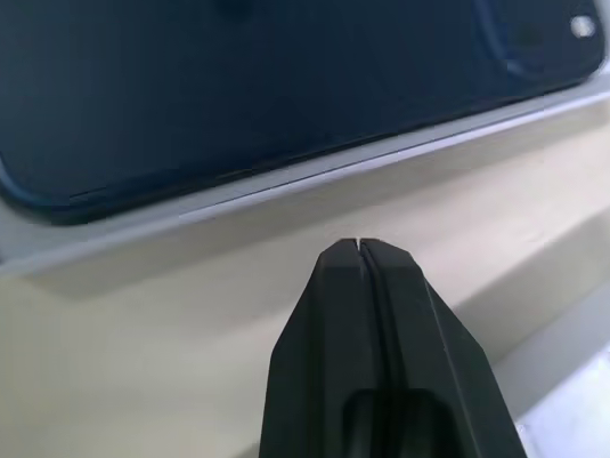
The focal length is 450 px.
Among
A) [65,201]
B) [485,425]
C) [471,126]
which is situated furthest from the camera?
[471,126]

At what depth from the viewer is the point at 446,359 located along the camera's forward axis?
0.061 m

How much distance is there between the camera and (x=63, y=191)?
0.100 meters

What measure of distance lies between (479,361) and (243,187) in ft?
0.225

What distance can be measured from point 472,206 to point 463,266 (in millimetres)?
21

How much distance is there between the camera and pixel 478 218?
15.3cm

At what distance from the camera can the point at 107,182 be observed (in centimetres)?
10.2

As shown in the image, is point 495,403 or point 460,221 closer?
point 495,403

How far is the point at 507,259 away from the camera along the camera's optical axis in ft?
0.515

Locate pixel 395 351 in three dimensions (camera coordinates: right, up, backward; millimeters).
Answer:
(13, -17, -62)

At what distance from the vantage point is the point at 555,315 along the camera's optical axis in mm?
160

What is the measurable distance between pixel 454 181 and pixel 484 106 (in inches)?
0.99

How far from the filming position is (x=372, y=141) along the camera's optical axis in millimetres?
121

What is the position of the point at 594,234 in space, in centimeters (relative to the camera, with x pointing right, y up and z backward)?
(11.3, -0.2, -17.0)

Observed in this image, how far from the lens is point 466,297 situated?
0.151 metres

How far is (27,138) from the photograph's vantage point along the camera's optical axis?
0.098 metres

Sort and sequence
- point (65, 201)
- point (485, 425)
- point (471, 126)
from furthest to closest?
point (471, 126) > point (65, 201) > point (485, 425)

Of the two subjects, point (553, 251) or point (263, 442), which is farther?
point (553, 251)

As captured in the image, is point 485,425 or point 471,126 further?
point 471,126

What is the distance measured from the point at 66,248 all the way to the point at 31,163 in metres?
0.020

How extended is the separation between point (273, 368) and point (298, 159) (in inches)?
2.38

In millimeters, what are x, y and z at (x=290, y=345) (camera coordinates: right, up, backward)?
(-2, -17, -68)

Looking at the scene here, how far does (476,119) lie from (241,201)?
78mm
